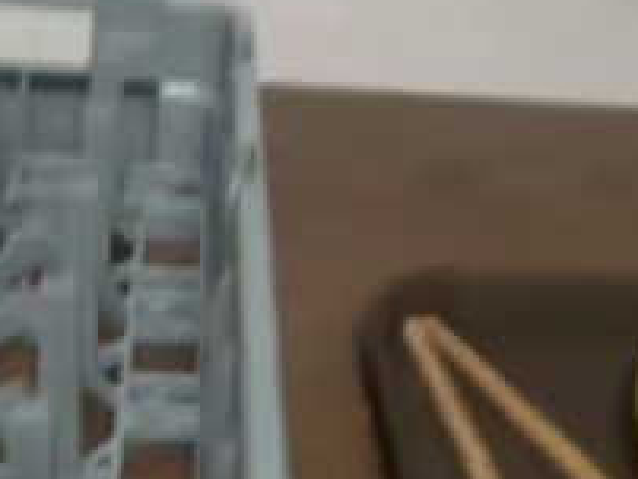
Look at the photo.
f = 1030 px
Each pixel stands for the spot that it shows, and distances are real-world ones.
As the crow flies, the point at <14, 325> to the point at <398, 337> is sixteen centimetres.
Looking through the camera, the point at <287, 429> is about thirty-eight centimetres away.
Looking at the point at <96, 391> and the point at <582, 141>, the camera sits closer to the point at <96, 391>.
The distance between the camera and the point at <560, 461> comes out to thirty-eight centimetres.
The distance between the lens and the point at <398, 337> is forty-three centimetres.
